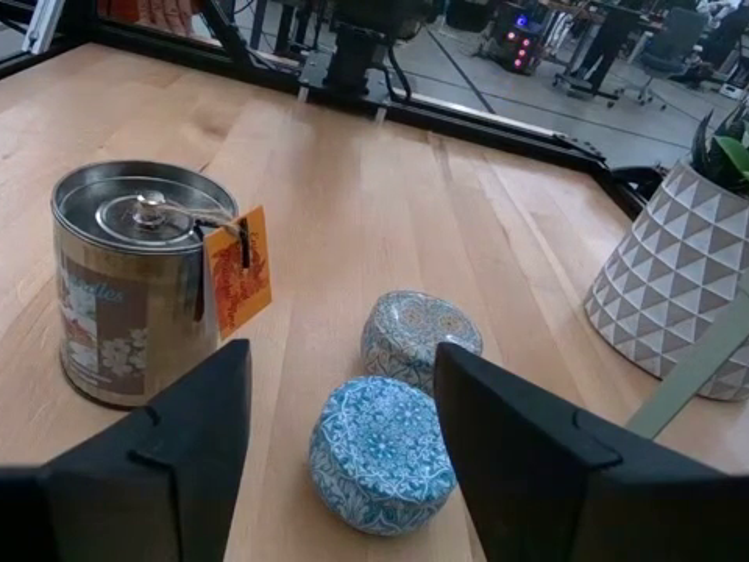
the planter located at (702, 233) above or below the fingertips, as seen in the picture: above
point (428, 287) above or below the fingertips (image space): above
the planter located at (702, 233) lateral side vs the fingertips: right
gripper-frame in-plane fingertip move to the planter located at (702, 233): right: 9 in / down: 1 in
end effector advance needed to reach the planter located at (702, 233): 8 in
